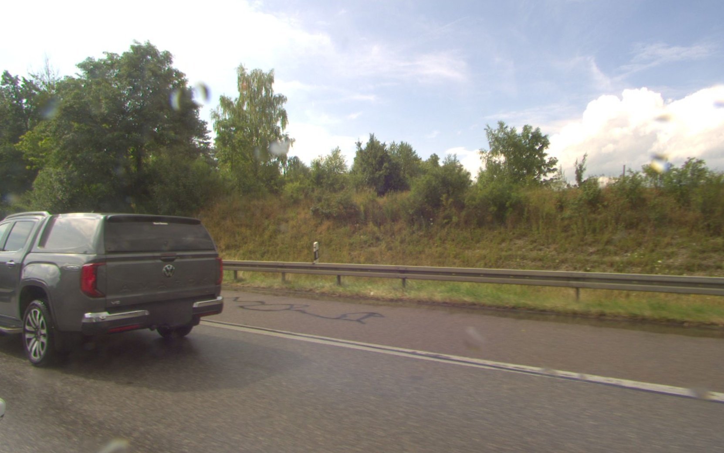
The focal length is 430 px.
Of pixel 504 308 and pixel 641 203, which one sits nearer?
pixel 504 308

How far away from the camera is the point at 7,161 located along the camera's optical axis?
3603cm

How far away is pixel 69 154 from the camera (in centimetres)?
2552

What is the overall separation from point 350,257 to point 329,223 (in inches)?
141

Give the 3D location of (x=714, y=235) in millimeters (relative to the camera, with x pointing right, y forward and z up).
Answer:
(11134, 12924, -262)

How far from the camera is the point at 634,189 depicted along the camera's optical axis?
1512 centimetres

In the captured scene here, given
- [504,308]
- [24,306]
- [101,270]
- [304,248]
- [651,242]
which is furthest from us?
[304,248]

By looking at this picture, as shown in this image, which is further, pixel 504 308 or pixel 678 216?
pixel 678 216

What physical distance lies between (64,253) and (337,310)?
4930 millimetres

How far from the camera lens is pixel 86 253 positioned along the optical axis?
4.84 m

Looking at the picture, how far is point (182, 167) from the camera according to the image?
85.5ft

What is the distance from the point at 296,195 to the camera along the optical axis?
2411 centimetres

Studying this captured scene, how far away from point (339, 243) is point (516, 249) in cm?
787

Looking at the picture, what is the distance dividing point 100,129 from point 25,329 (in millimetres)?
25261

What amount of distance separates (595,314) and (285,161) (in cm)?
4903

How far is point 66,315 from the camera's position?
4796 mm

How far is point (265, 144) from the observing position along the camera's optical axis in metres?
49.5

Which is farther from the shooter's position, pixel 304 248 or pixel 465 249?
pixel 304 248

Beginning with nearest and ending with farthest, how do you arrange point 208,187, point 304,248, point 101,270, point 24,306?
point 101,270, point 24,306, point 304,248, point 208,187

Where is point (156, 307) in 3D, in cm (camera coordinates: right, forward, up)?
(-246, 526, -94)

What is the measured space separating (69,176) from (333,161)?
2357cm

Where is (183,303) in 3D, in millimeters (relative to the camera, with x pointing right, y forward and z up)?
(-2270, 5560, -944)

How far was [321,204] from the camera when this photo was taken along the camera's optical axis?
23.1 metres
